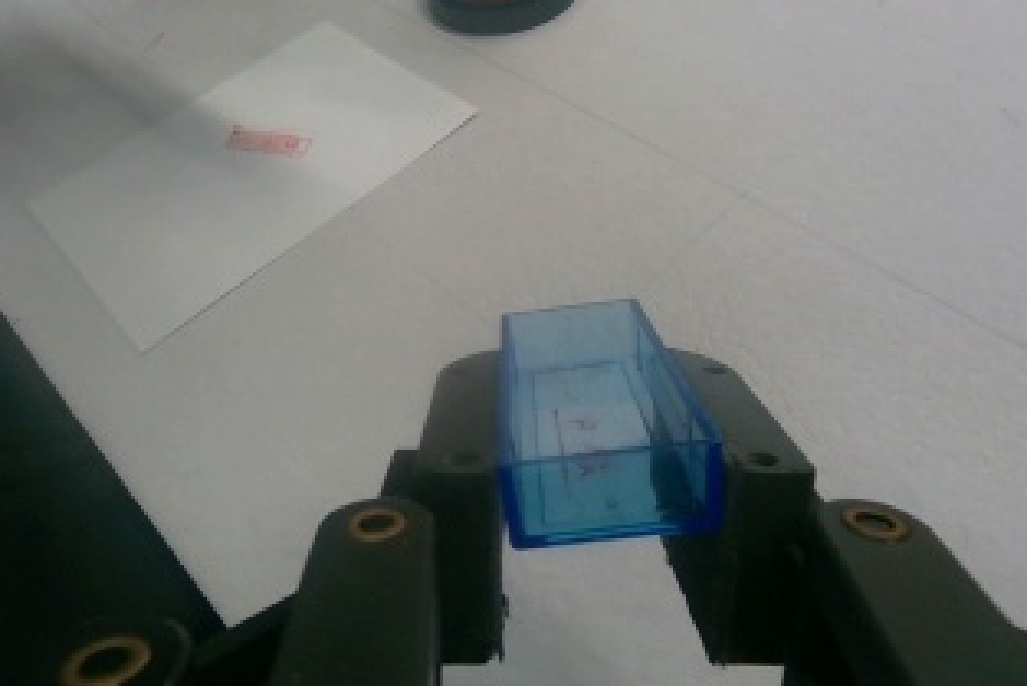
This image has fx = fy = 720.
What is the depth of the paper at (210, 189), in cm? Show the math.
Real size ≈ 14.4 cm
Opposite edges: (87, 277), (390, 62)
Size in pixels = √((390 − 87)² + (277 − 62)²) = 372 px
Depth = focal length × real size / size in pixels = 720 × 14.4 / 372 = 27.9 cm
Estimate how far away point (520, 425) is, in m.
0.09
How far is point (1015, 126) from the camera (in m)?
0.24
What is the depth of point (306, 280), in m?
0.24
